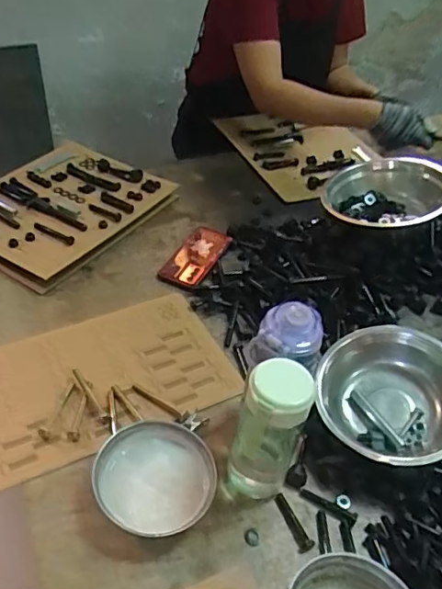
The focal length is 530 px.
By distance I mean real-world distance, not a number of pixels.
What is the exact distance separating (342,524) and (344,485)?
0.048 m

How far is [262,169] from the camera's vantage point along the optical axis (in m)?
1.291

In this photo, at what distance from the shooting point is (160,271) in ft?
3.161

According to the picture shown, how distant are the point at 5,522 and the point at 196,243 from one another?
3.152 feet

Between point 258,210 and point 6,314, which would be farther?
point 258,210

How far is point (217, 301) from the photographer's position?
917 mm

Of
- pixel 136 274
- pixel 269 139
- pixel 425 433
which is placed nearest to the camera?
pixel 425 433

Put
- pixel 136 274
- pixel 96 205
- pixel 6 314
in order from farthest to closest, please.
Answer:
pixel 96 205 > pixel 136 274 > pixel 6 314

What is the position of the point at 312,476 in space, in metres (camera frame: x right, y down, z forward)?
(0.119, 0.236, 0.684)

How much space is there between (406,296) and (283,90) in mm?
696

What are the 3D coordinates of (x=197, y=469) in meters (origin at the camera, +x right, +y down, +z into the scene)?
(-0.030, 0.219, 0.649)

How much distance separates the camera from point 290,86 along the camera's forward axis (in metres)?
1.400

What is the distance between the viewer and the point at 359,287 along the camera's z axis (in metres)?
0.928

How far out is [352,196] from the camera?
3.550 feet

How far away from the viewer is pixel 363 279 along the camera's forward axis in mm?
969

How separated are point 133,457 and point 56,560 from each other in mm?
146

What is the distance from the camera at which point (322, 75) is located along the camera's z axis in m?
1.558

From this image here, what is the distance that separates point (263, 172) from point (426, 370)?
0.702 meters

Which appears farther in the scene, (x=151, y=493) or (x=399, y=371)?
(x=399, y=371)

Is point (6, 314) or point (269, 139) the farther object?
point (269, 139)

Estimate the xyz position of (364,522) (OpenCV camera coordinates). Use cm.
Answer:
(17.7, 28.3, 65.5)

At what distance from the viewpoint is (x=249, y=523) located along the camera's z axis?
0.645m

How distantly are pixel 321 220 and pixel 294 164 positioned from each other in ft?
0.925
